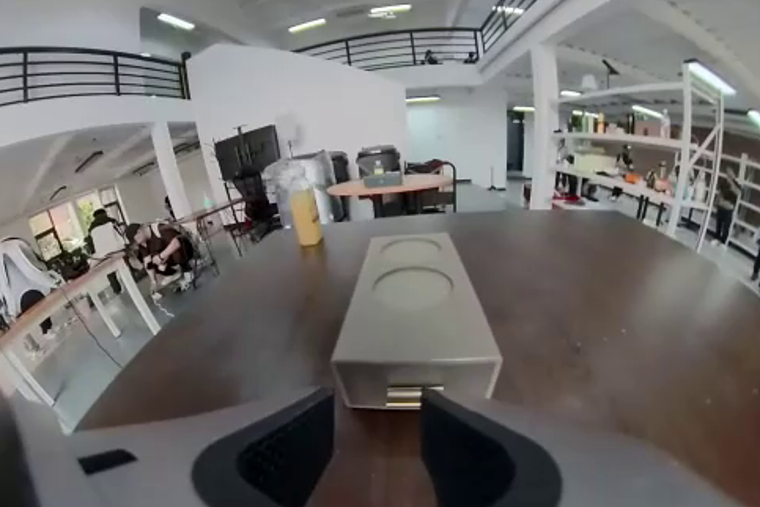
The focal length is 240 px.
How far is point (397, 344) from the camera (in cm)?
17.1
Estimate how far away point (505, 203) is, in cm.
406.4
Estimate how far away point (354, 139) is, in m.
3.442
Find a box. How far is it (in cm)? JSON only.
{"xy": [416, 331], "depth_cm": 18.0}
